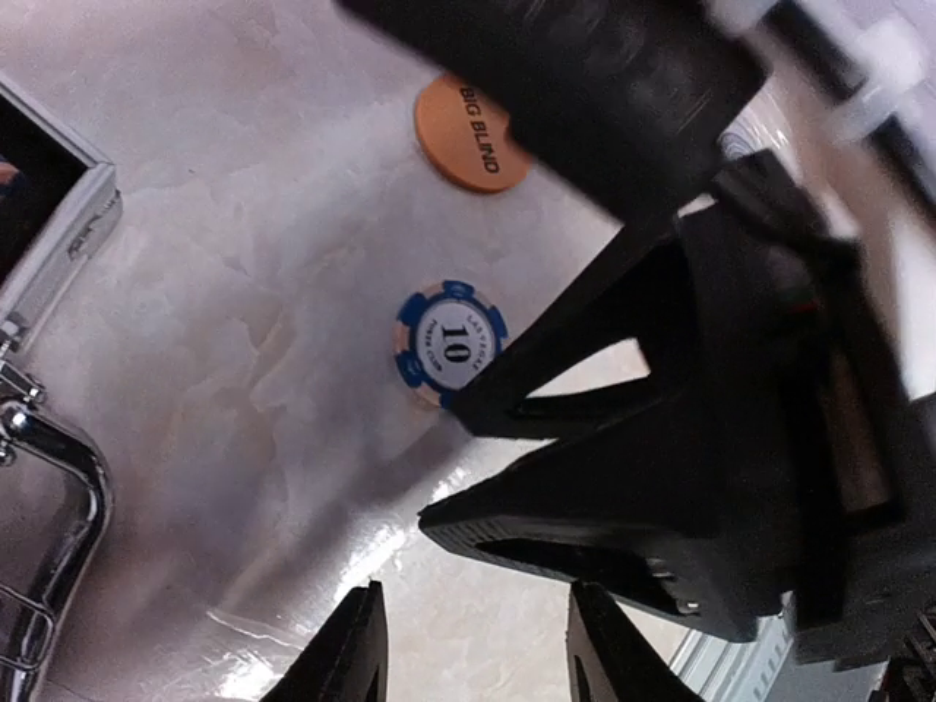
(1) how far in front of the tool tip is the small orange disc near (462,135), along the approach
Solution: approximately 123 mm
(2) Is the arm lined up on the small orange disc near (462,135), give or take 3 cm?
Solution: no
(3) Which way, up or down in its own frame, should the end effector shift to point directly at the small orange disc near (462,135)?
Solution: up
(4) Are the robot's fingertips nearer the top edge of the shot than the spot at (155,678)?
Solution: yes
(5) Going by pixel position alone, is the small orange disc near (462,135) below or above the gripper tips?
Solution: above
